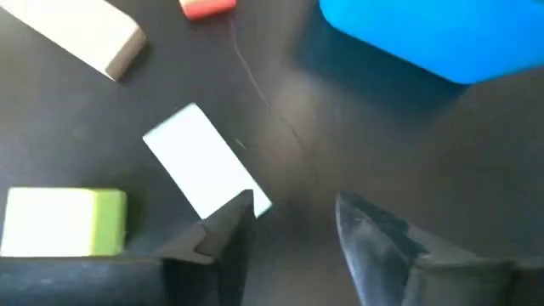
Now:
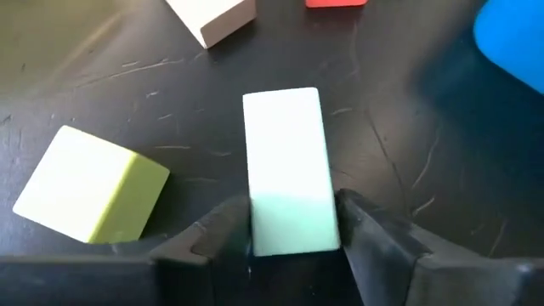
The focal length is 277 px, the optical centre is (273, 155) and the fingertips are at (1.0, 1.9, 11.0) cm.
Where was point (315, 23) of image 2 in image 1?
[198, 28]
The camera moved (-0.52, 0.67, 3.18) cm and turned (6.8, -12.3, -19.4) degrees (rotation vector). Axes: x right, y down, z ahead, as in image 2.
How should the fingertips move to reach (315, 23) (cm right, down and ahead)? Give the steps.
Same point in image 1: (198, 28)
Lens distortion: small
Without the rotation = (198, 28) rotated by (-6.8, 12.3, 19.4) degrees = (298, 61)
Parallax in y = 61 - 23 = 38 px
Pixels from centre = 61 - 155 = -94 px
Depth = (focal length * move down - pixels from centre * move ahead) / parallax = (277 * 0.67 - (-94) * 3.18) / 38 = (185.59 - (-298.92)) / 38 = 484.51 / 38 = 12.8 cm
Right of the camera = (x - centre x) * depth / focal length = (315 - 273) * 12.8 / 277 = 1.9 cm
Down from the camera = (y - centre y) * depth / focal length = (23 - 155) * 12.8 / 277 = -6.1 cm
From the fingertips = (right, down, depth) - fingertips = (1.9, -6.1, 12.8) - (1.0, 1.9, 11.0) = (0.9, -8.0, 1.8) cm
Between the fingers? no
